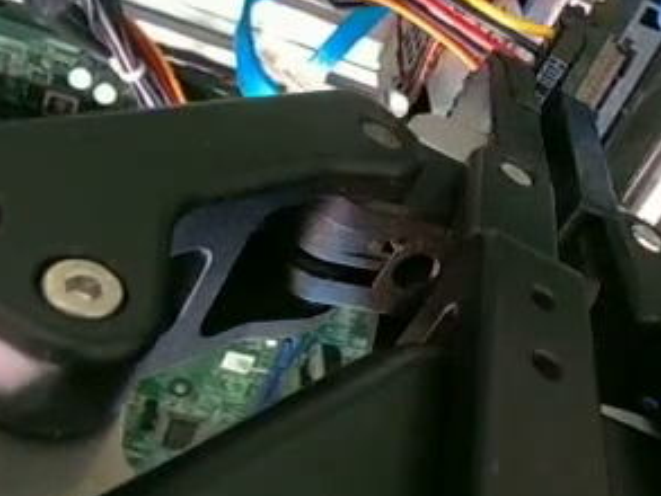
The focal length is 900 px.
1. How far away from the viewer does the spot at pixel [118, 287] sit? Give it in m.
0.078
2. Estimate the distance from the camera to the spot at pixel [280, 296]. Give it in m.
0.113
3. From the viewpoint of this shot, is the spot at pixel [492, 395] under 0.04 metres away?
No.
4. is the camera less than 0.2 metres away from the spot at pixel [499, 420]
Yes.
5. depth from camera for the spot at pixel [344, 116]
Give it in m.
0.117
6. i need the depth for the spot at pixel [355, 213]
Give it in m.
0.114
